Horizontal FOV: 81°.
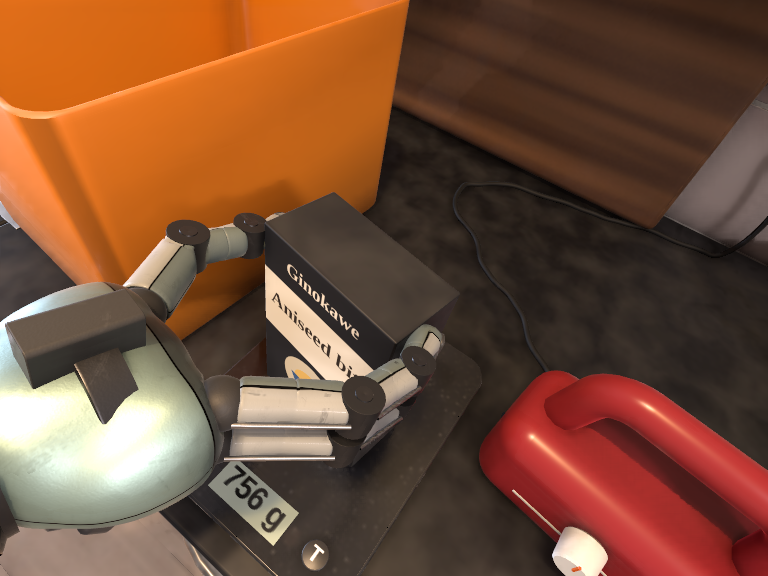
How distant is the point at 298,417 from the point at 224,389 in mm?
28

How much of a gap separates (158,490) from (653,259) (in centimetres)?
57.1

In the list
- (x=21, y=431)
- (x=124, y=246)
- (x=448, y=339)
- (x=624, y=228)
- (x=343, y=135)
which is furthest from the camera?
(x=624, y=228)

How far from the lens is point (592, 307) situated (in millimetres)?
476

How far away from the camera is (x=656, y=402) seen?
24.1 centimetres

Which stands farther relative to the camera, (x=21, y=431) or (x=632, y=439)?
(x=632, y=439)

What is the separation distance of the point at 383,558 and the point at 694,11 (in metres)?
0.559

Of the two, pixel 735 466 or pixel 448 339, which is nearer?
pixel 735 466

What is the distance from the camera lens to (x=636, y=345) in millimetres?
452

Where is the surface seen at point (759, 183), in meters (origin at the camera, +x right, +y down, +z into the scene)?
(0.429, -0.119, 0.511)

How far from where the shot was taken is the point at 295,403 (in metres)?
0.158

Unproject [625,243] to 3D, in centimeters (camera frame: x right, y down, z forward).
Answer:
(29.7, -5.5, 54.9)

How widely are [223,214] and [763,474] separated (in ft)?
1.176

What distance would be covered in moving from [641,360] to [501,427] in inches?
8.73

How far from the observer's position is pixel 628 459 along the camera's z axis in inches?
11.20

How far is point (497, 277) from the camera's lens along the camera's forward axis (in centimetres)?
48.4

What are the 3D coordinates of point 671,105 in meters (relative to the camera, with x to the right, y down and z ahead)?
(0.308, -0.196, 0.479)

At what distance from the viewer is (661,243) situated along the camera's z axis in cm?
55.8

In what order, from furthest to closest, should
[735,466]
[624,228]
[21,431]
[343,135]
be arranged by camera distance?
[624,228]
[343,135]
[735,466]
[21,431]

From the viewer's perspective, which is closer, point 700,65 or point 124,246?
point 124,246

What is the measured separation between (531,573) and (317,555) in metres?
0.151

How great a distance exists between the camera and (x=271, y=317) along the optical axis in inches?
11.46

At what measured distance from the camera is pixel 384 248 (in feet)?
0.788
